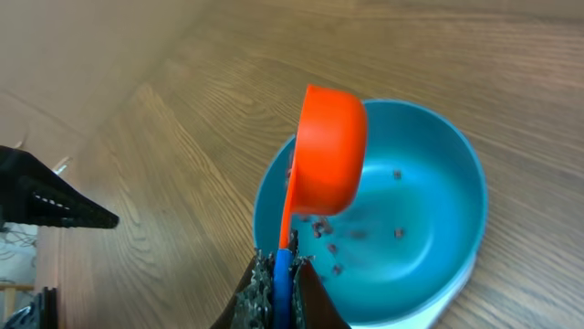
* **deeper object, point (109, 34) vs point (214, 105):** Point (109, 34)
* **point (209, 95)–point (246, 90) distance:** 106 millimetres
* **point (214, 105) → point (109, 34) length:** 436 millimetres
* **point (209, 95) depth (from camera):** 605 millimetres
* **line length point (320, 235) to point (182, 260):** 228 millimetres
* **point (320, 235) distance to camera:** 282 millimetres
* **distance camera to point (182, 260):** 410 millimetres
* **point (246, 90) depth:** 543 millimetres
